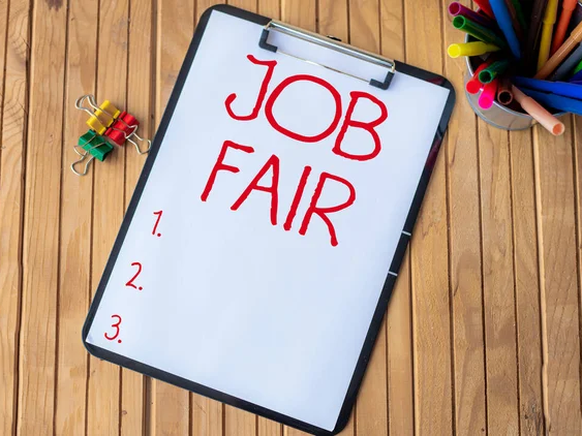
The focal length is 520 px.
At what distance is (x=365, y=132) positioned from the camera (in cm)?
53

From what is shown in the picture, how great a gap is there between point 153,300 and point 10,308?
15 cm

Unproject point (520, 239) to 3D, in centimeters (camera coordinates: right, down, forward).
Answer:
(24, 2, 54)

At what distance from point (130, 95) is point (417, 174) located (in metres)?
0.31

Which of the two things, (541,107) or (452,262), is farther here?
(452,262)

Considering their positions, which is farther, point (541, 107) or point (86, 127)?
point (86, 127)

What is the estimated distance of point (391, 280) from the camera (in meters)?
0.53

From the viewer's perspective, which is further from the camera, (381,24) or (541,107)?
(381,24)

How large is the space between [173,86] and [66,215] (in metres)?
0.17

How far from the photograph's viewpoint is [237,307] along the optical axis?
0.52 metres

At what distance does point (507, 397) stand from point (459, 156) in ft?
0.82

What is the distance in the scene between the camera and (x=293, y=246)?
525 millimetres

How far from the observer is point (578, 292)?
536 mm

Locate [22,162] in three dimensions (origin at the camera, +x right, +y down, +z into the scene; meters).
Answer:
(-0.28, -0.06, 0.55)

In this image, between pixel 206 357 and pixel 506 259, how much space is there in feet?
1.05

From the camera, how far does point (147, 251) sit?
53 cm

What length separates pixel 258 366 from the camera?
0.52m

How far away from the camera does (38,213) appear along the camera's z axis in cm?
54

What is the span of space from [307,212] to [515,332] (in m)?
0.24

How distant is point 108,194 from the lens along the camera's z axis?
544 millimetres

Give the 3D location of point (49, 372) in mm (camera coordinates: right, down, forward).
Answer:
(-244, 156, 531)
